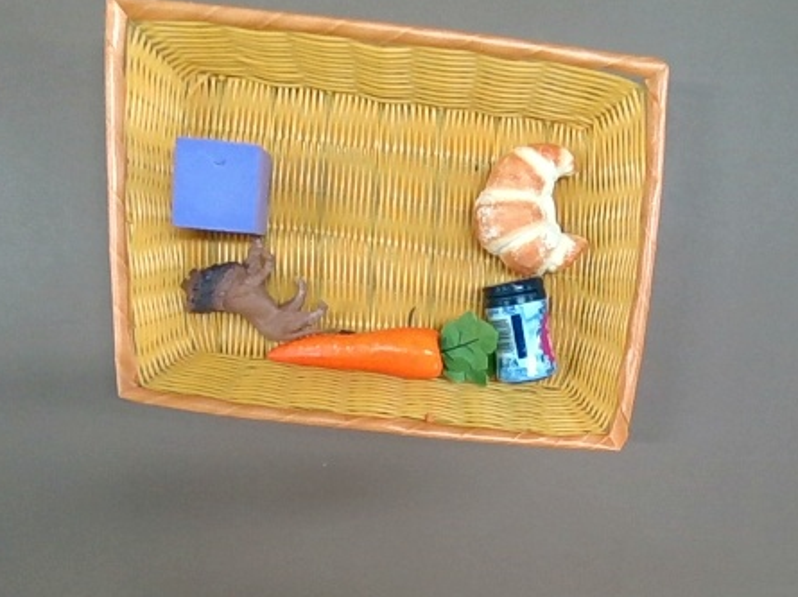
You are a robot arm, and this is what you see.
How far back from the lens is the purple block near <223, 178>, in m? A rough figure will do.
0.49 meters.
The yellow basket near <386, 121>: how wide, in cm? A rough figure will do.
39 centimeters.
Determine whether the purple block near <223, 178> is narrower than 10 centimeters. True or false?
True.
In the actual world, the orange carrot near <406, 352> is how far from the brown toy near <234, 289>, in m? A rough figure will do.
0.14 meters.
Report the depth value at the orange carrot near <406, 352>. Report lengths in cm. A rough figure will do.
55 centimeters.
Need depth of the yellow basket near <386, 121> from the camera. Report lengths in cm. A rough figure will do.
54 centimeters.
